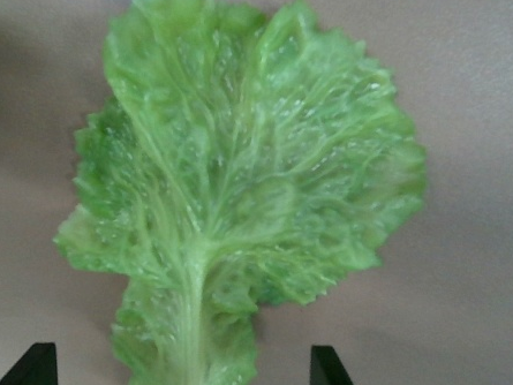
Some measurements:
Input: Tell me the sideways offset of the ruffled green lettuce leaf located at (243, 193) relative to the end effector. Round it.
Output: 0.02 metres to the right
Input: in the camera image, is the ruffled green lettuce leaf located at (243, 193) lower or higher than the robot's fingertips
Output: higher
